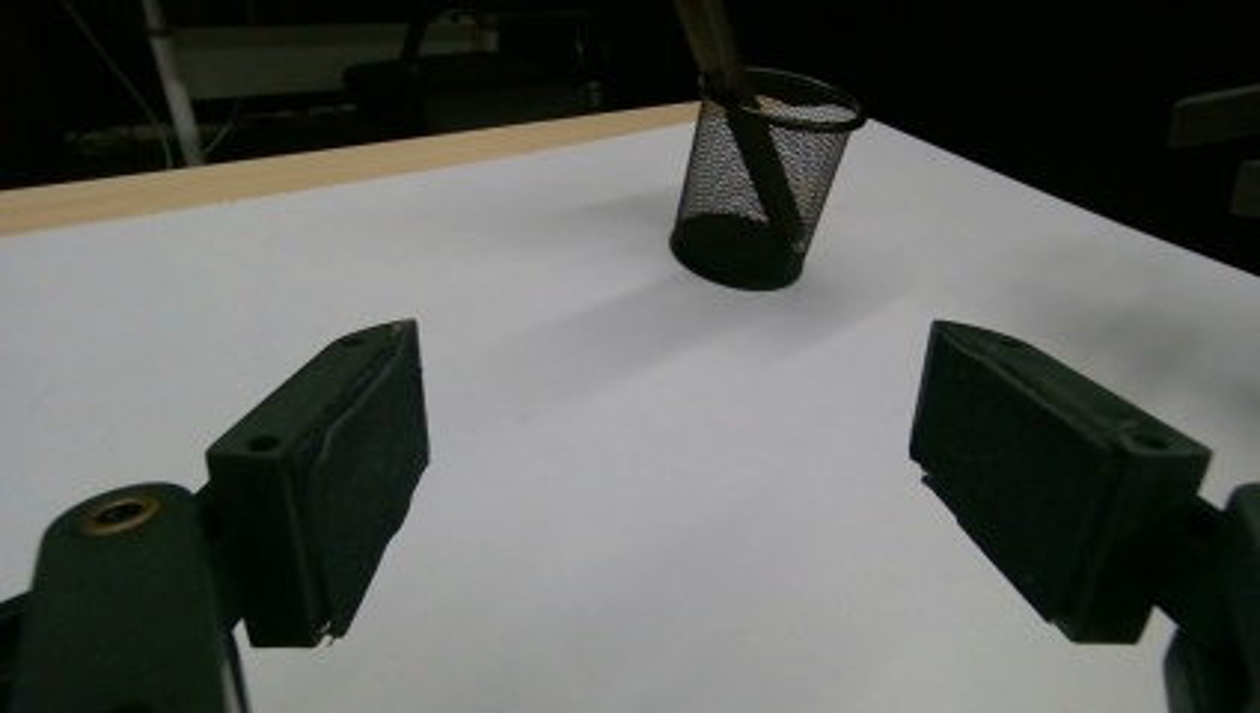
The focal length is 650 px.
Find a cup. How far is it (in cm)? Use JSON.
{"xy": [765, 179], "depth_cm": 33.0}
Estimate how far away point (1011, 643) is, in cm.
21.8
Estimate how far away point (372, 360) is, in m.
0.087
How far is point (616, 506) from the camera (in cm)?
23.8
